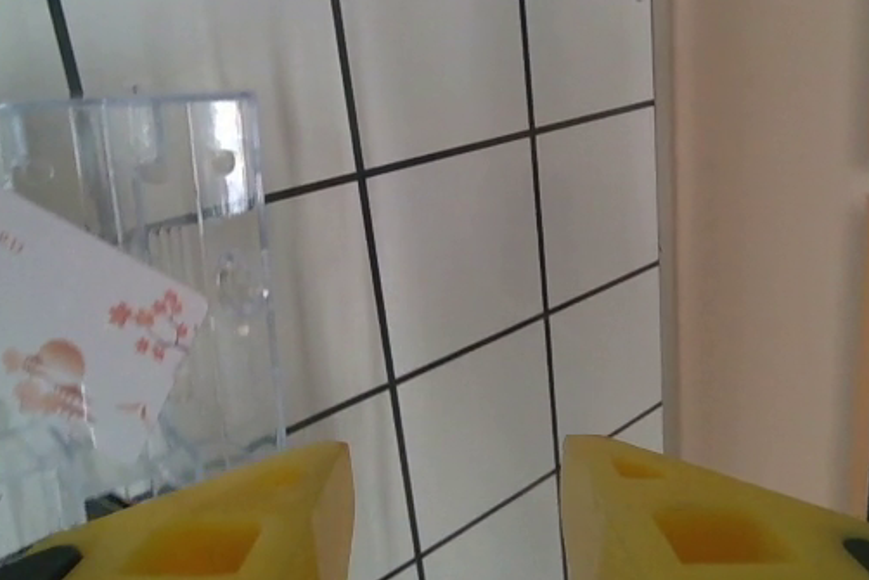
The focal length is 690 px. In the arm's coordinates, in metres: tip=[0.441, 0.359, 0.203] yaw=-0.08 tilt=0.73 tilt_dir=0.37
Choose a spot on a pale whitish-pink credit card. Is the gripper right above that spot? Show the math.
Pale whitish-pink credit card: at (26, 317)
Spot straight below the gripper: (206, 313)
Error right in the image: about -0.035 m
Error up in the image: about -0.001 m
Image right, in the arm's axes = (cos(yaw), sin(yaw)) = (cos(-0.08), sin(-0.08)) = (0.997, -0.080)
Image up, in the arm's axes = (-sin(yaw), cos(yaw)) = (0.080, 0.997)
Move = error right * image right + error up * image up = -0.035 * (0.997, -0.080) + (-0.001) * (0.080, 0.997) = (-0.035, 0.002) m
New position = tip + move = (0.441, 0.359) + (-0.035, 0.002) = (0.406, 0.361) m
Length of the move = sqrt((-0.035)^2 + 0.002^2) = 0.035 m
Lined up (within 0.02 m)? 0.035 >= 0.02, so no
